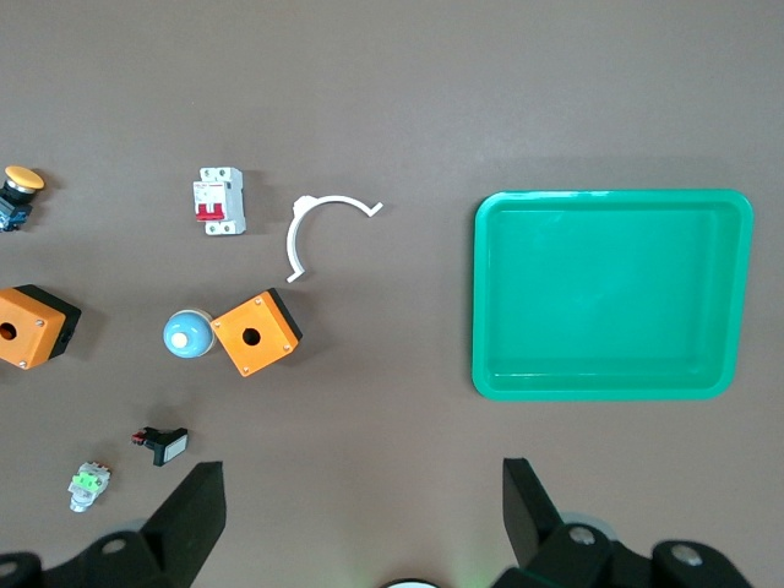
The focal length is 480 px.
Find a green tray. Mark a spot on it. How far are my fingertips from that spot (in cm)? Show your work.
Where the fingertips would meet: pixel (363, 468), depth ≈ 16.4 cm
Green tray: pixel (608, 293), depth ≈ 60.6 cm
Forward = object depth - fingertip depth = 60.6 - 16.4 = 44.2 cm
Right of the fingertips ≈ 28.4 cm
Down from the fingertips ≈ -6.3 cm
Straight-line distance = sqrt(forward^2 + right^2 + down^2) = sqrt(44.2^2 + 28.4^2 + (-6.3)^2) = 52.9 cm
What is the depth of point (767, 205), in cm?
58.1
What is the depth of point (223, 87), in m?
0.570
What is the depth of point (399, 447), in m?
0.651
